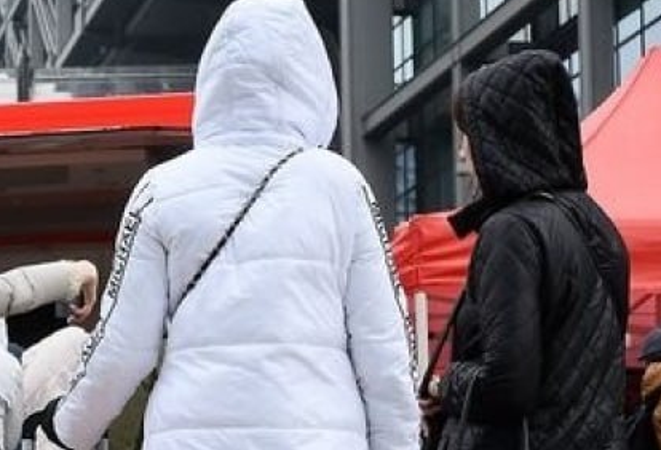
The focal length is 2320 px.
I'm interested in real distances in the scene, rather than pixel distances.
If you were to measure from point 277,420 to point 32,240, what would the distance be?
6.41m

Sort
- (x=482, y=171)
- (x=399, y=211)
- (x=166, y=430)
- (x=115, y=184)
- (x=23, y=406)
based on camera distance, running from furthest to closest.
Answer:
(x=399, y=211), (x=115, y=184), (x=23, y=406), (x=482, y=171), (x=166, y=430)

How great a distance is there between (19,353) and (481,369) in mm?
3263

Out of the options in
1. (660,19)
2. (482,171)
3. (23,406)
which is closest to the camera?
(482,171)

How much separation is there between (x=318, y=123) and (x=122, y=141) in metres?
3.98

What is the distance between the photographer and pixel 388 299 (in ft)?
15.6

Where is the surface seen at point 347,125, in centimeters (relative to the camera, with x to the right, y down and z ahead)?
(30, -177, 4126)

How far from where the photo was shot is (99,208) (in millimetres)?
10470

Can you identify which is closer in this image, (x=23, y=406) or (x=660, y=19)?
(x=23, y=406)

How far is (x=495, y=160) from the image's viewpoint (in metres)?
5.45

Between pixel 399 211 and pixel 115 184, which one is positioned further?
pixel 399 211

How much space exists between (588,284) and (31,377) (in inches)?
112

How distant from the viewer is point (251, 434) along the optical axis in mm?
4501

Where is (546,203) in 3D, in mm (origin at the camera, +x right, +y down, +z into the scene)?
(501, -50, 5370)

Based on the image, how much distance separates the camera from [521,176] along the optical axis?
5417mm

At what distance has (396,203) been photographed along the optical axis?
3987 centimetres

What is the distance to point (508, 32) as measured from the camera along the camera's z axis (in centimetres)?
3499

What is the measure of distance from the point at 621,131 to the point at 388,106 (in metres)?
28.7

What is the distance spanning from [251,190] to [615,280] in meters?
1.12

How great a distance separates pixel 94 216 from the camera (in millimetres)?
10556

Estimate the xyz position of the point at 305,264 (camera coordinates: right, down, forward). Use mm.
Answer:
(-50, 79, 4660)

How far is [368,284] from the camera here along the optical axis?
187 inches

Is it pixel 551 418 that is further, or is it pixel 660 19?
pixel 660 19
